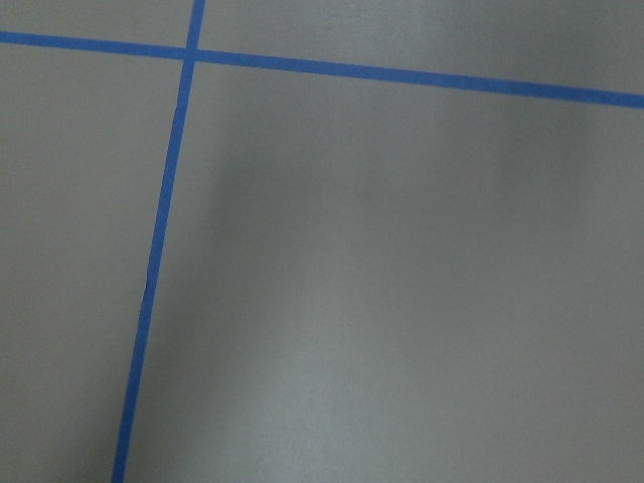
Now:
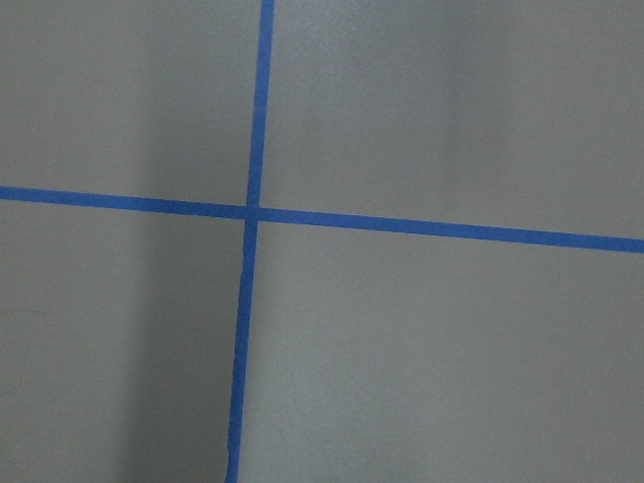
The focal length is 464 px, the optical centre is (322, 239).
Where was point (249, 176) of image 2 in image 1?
[190, 25]
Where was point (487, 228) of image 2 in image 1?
[406, 71]
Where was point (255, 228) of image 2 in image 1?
[192, 71]
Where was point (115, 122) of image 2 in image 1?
out of view
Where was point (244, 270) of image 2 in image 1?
[180, 109]
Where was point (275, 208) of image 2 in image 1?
[211, 53]
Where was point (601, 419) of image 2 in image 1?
[518, 263]
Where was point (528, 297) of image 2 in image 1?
[445, 137]
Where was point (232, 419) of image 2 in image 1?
[161, 248]
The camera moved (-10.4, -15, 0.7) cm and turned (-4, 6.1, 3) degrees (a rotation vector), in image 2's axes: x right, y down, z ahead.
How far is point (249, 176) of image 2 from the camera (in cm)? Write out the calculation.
Match in image 1: (190, 25)
Lens distortion: small
With the camera's turn undone = (190, 25) rotated by (4, -6.1, -3) degrees = (116, -16)
Shift in y = -16 − 176 = -192 px
Pixels from centre = -16 − 239 = -255 px
Depth = (focal length × move down − pixels from centre × move ahead) ÷ shift = (464 × (-15) − (-255) × 0.7) ÷ (-192) = (-6960 − (-178.5)) ÷ (-192) = -6781.5 ÷ (-192) = 35.3 cm
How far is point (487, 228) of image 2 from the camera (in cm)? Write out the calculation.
Match in image 1: (406, 71)
Lens distortion: small
With the camera's turn undone = (406, 71) rotated by (4, -6.1, -3) degrees = (348, 33)
Shift in y = 33 − 228 = -195 px
Pixels from centre = 33 − 239 = -206 px
Depth = (focal length × move down − pixels from centre × move ahead) ÷ shift = (464 × (-15) − (-206) × 0.7) ÷ (-195) = (-6960 − (-144.2)) ÷ (-195) = -6815.8 ÷ (-195) = 35.0 cm
